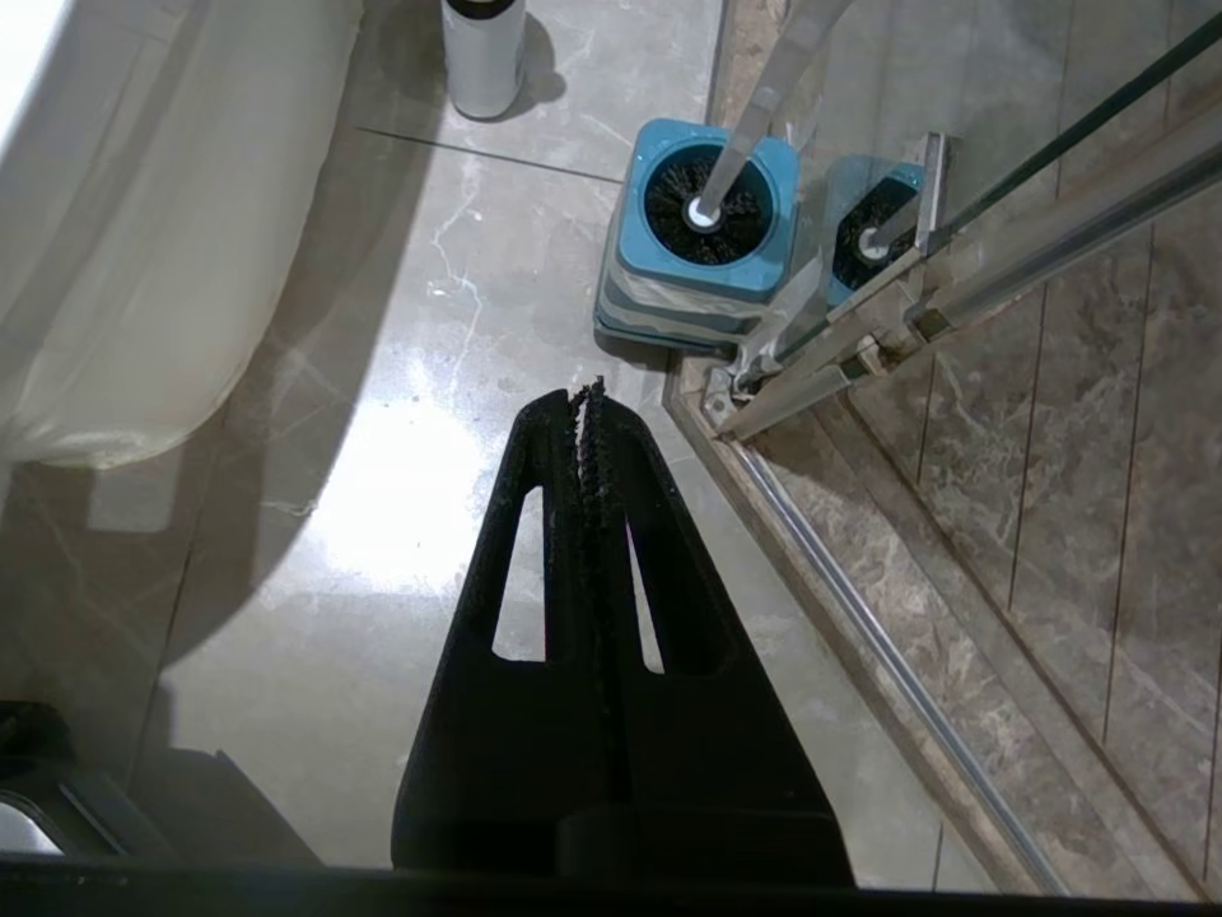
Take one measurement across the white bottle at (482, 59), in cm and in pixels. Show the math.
Real size ≈ 5.8 cm
Endpoints: (446, 59), (522, 59)
Size in the image = 522 − 446 = 76 px
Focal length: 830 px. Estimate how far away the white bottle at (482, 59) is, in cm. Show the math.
Distance = focal length × real size ÷ size in the image = 830 × 5.8 ÷ 76 = 63.3 cm
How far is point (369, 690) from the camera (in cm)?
62.5
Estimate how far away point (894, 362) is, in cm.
37.8
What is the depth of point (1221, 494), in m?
0.638
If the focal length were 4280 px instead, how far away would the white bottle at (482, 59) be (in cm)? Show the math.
Distance = focal length × real size ÷ size in the image = 4280 × 5.8 ÷ 76 = 326.6 cm
